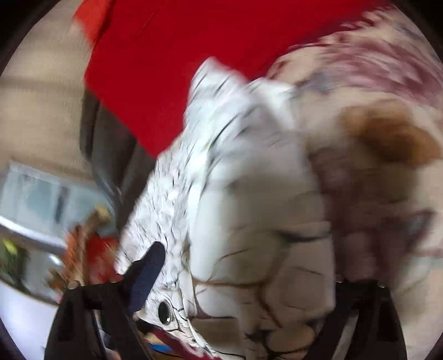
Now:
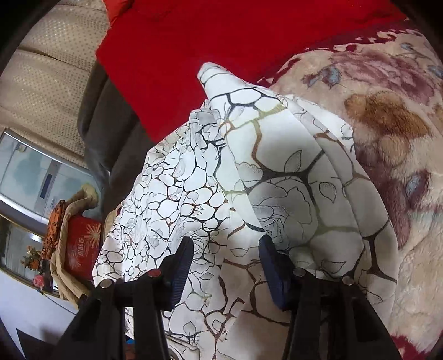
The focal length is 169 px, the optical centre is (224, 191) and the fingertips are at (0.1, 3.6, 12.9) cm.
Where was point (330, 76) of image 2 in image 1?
[322, 82]
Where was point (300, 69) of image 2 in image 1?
[290, 74]
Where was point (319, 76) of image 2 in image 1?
[310, 82]
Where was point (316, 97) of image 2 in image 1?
[307, 108]
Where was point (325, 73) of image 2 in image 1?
[316, 78]
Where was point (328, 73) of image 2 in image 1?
[320, 78]
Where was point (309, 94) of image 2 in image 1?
[299, 104]
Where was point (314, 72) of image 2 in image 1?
[305, 78]
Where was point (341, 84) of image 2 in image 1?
[335, 91]
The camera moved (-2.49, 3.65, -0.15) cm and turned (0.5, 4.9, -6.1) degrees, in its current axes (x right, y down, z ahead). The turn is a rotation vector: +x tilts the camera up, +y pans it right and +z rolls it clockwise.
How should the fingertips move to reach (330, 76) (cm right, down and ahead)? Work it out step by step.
Same point in image 1: (322, 82)
Lens distortion: too large to triangulate
Depth ≈ 14.1 cm
Right of the camera ≈ 13.0 cm
Down from the camera ≈ -14.2 cm
From the fingertips = (right, down, depth) - fingertips = (13.0, -14.2, 14.1) - (0.1, 3.6, 12.9) = (12.9, -17.8, 1.2) cm
Between the fingers? no
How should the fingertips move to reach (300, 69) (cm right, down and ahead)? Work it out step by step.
Same point in image 1: (290, 74)
Lens distortion: too large to triangulate
Depth ≈ 18.4 cm
Right of the camera ≈ 11.2 cm
Down from the camera ≈ -18.1 cm
From the fingertips = (right, down, depth) - fingertips = (11.2, -18.1, 18.4) - (0.1, 3.6, 12.9) = (11.1, -21.7, 5.5) cm
Between the fingers? no
